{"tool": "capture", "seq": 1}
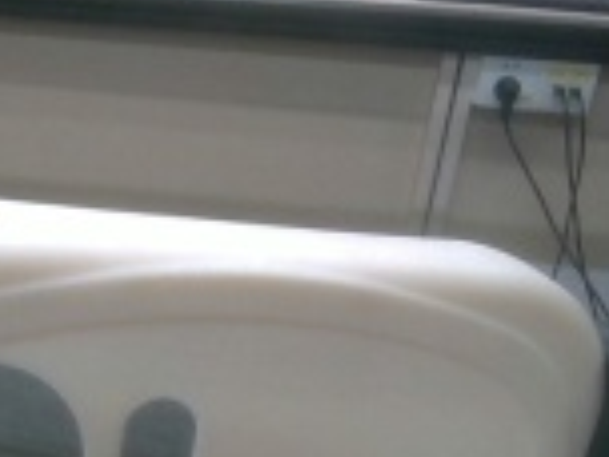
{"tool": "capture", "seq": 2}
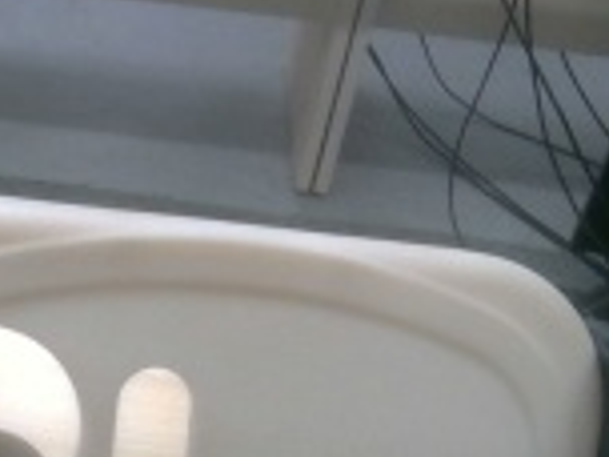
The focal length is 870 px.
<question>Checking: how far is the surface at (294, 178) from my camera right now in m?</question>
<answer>1.68 m</answer>
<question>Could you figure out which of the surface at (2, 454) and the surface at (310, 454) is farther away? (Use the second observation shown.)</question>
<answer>the surface at (2, 454)</answer>
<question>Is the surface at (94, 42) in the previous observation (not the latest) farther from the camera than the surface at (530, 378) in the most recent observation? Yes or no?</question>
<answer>yes</answer>
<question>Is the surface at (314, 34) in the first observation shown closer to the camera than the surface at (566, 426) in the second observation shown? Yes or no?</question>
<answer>no</answer>
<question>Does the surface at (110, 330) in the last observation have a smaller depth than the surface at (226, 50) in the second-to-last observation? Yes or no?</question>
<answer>yes</answer>
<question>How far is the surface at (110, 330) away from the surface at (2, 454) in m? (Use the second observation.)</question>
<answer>0.20 m</answer>
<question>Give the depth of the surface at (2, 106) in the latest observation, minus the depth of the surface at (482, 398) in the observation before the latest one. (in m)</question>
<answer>1.63 m</answer>
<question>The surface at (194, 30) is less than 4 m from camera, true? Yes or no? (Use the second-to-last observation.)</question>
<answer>yes</answer>
